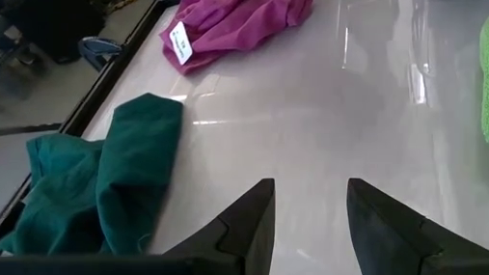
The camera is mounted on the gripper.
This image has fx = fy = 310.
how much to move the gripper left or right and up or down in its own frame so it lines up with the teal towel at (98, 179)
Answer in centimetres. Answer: left by 16.5 and down by 6.2
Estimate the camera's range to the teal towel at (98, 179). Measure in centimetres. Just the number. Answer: 25.4
